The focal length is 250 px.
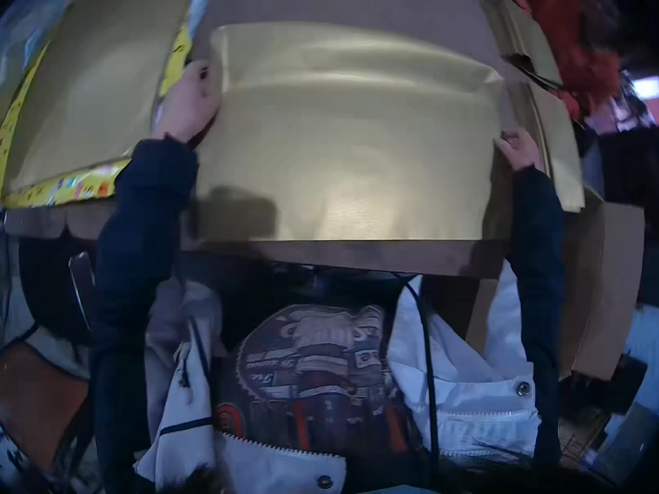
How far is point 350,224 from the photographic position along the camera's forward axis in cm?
33.3

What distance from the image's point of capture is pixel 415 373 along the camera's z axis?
0.581ft

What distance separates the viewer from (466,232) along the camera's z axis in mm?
352

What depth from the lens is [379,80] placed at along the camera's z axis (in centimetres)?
32.0

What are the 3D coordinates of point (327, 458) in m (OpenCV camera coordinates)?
(0.001, 0.143, 0.127)

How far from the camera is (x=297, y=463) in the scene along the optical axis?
0.122 meters

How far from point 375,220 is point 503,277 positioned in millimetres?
210

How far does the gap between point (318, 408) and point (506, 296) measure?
27.7cm

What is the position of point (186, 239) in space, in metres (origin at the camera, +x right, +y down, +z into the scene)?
(-0.191, -0.011, 0.300)

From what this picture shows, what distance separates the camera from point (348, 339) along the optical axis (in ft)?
0.706

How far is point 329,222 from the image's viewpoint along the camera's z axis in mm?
329

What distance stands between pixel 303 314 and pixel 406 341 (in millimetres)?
118

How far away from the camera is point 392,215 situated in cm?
34.0

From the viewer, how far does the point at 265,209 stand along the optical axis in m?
0.316

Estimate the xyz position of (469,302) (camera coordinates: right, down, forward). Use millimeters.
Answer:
(340, 132, 532)
